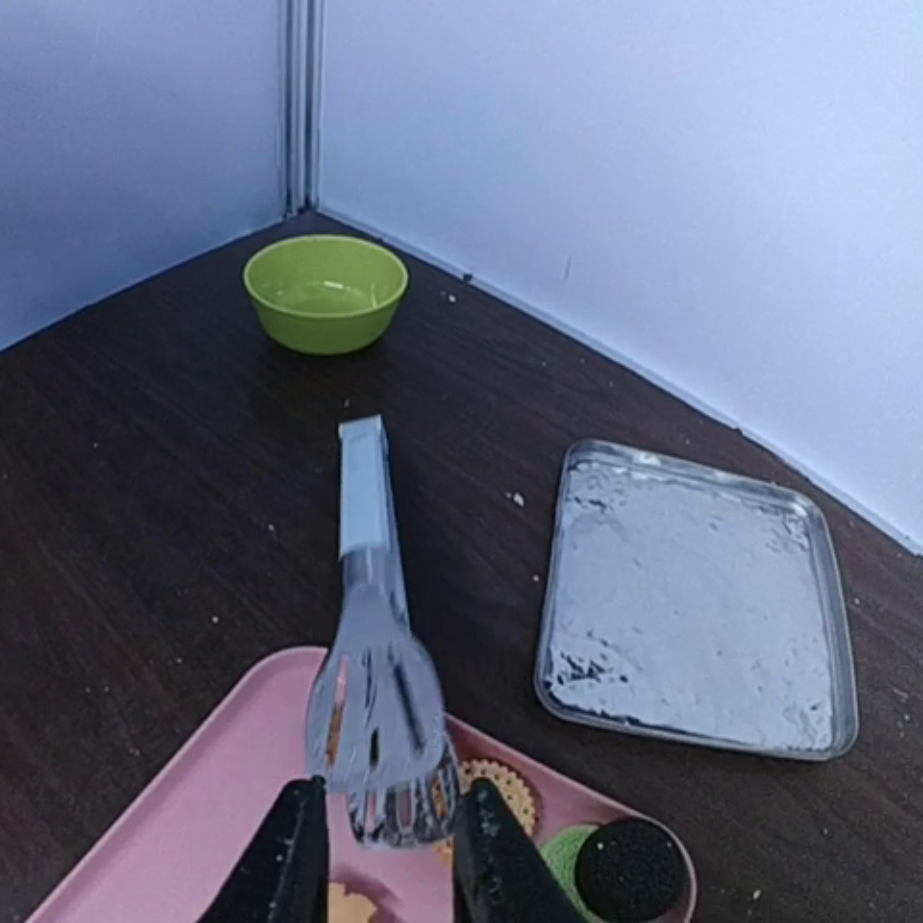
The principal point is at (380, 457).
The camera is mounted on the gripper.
**Using camera axes x right, y forward, z up, what displacement in centimetres would take the gripper's fingertips to the black round?**
9.7, 11.8, -10.7

